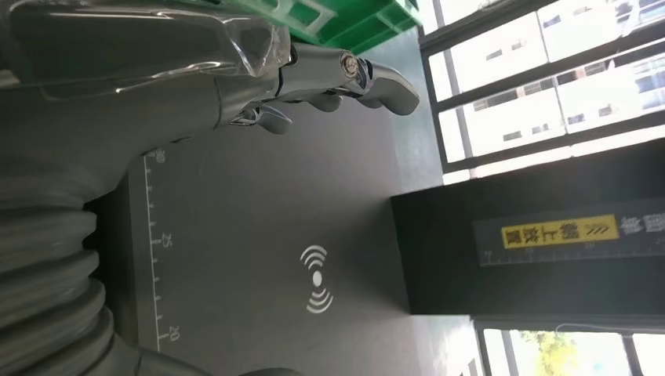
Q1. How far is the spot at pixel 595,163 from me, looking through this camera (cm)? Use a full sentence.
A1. The spot at pixel 595,163 has a depth from the camera of 30.8 centimetres.

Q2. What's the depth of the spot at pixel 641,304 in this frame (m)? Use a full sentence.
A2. The distance between the lens and the spot at pixel 641,304 is 0.285 metres.

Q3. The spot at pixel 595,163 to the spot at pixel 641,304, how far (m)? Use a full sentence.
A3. A straight line from the spot at pixel 595,163 to the spot at pixel 641,304 would be 0.125 metres long.

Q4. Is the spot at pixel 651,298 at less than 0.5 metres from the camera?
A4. Yes

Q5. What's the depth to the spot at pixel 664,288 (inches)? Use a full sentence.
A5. Along the camera's viewing axis, the spot at pixel 664,288 is 10.9 inches out.

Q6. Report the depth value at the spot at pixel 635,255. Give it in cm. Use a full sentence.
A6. From the viewpoint of this photo, the spot at pixel 635,255 is 28.7 centimetres away.

